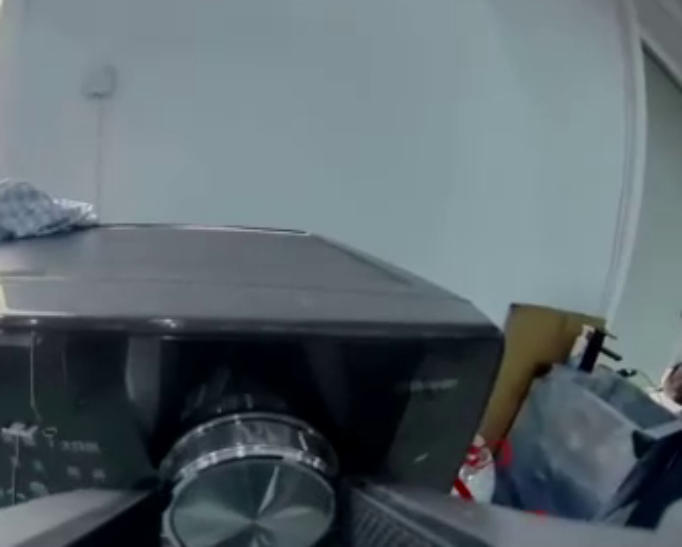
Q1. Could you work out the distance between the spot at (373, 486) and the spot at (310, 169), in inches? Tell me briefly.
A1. Just about 32.5 inches.

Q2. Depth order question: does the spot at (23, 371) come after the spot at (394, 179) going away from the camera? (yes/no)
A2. No.

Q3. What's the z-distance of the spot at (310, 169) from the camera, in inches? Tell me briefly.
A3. Estimated at 32.8 inches.

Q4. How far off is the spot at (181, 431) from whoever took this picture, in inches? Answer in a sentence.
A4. I'd say 3.6 inches.

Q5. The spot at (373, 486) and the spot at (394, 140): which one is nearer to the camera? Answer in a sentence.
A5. The spot at (373, 486) is nearer.

